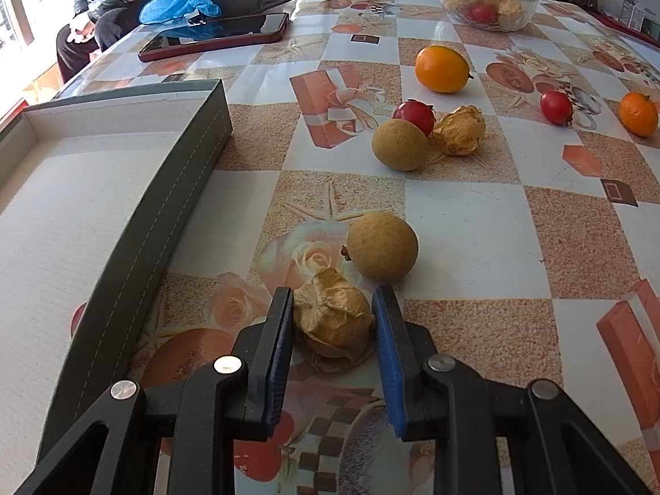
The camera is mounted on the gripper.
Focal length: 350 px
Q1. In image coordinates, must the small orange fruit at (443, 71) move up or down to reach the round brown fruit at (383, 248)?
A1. down

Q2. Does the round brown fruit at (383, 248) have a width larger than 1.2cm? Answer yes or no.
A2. yes

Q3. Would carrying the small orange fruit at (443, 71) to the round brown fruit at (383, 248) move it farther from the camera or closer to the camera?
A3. closer

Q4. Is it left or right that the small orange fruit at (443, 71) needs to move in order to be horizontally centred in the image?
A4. left

